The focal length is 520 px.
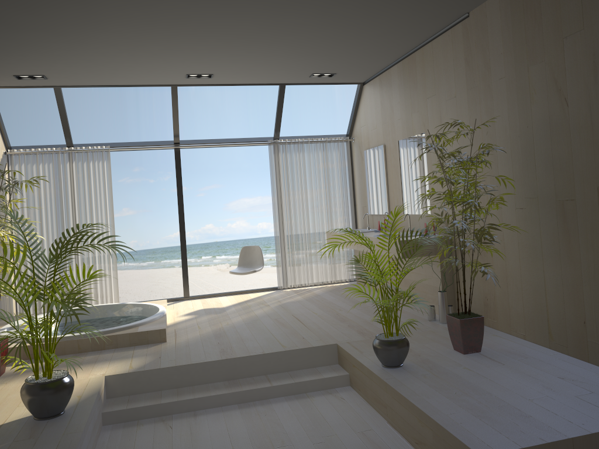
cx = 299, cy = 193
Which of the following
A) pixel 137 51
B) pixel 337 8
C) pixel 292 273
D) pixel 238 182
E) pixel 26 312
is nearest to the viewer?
pixel 26 312

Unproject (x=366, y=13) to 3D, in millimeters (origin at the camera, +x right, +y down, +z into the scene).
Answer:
(567, -1521, 4381)

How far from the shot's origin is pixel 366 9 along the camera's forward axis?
4.29 meters

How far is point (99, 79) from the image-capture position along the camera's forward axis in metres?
5.90

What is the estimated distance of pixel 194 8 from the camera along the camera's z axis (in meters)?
4.01

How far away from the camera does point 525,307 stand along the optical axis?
4.05 meters

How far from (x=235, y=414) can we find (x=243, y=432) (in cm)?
32

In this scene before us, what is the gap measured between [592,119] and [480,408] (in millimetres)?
1921

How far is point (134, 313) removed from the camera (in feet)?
19.8

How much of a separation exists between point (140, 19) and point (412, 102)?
116 inches

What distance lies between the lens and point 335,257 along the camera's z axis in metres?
7.34

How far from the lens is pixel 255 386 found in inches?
155

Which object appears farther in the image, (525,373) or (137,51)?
(137,51)

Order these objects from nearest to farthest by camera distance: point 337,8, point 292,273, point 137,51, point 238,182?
point 337,8, point 137,51, point 292,273, point 238,182

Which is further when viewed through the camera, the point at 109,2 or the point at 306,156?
the point at 306,156

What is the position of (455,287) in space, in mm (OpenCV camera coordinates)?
(1514, 918, 5029)

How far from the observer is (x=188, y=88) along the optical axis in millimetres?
17206

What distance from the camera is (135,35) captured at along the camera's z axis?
4520 mm

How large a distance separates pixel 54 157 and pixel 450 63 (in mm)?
4849

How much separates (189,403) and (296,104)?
47.7 feet

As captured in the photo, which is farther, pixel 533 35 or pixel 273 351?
pixel 273 351

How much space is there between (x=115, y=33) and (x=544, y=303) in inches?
160

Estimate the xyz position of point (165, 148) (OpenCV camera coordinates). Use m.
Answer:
(-1.77, -0.60, 6.84)
